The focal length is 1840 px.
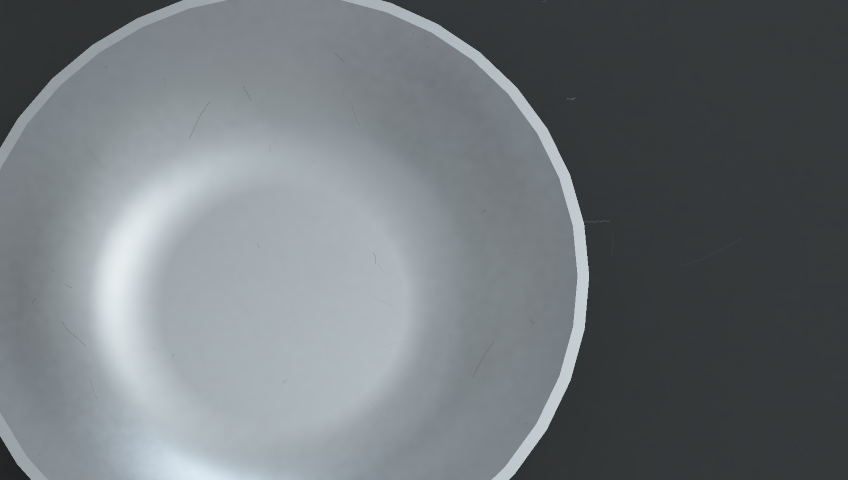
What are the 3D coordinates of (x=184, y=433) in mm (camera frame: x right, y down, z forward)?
(-64, 52, 494)

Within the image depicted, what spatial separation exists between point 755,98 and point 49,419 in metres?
0.22

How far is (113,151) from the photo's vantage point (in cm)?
50.7

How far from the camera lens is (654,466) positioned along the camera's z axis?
1.625ft

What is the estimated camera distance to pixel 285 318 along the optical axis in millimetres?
504

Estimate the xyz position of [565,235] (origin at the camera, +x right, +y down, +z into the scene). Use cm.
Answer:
(3.7, -0.1, 48.2)

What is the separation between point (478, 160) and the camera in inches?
19.82

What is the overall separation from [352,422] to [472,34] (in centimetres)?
12.0

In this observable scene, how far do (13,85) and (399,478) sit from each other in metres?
0.16

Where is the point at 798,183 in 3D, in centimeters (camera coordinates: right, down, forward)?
(10.6, -1.6, 52.0)

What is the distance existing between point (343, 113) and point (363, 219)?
0.03 m

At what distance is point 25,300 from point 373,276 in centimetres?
9.4

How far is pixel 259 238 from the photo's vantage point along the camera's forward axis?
51.1 cm

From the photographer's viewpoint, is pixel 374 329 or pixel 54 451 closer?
pixel 54 451

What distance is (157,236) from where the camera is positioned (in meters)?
0.51

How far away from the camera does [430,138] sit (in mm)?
510

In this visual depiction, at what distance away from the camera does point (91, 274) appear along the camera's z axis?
0.50 meters

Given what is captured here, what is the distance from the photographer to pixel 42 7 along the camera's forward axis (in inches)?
21.16

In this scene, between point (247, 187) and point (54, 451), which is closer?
point (54, 451)

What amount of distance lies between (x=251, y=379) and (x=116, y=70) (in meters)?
0.09
